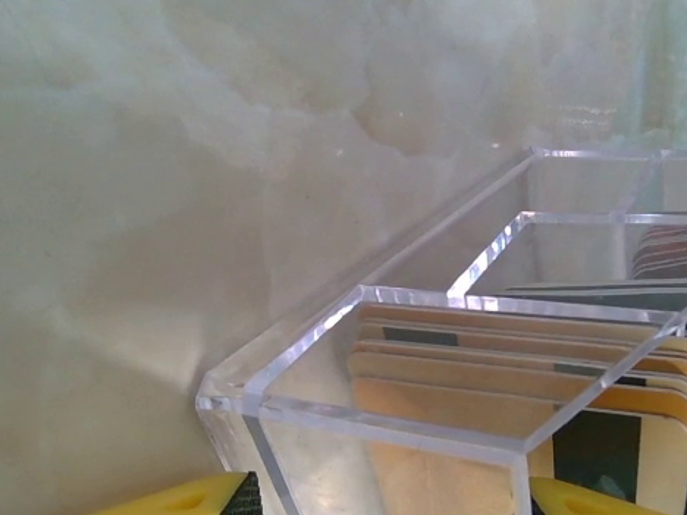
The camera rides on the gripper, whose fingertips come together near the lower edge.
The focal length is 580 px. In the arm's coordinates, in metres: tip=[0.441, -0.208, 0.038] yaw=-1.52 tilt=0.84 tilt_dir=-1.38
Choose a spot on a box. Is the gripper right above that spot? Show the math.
Box: at (404, 377)
Going straight down, the gripper lands at: (384, 503)
Error right in the picture: about 0.005 m
Error up in the picture: about 0.020 m
Picture right, in the arm's axes = (cos(yaw), sin(yaw)) = (cos(-1.52), sin(-1.52)) = (0.051, -0.999)
Picture up, in the arm's axes = (-sin(yaw), cos(yaw)) = (0.999, 0.051)
Move = error right * picture right + error up * picture up = 0.005 * (0.051, -0.999) + 0.020 * (0.999, 0.051) = (0.020, -0.004) m
Goal = tip + move = (0.441, -0.208) + (0.020, -0.004) = (0.461, -0.212) m
Distance to move = sqrt(0.020^2 + (-0.004)^2) = 0.02040 m
Lined up (within 0.02 m)? 0.02040 >= 0.02, so no
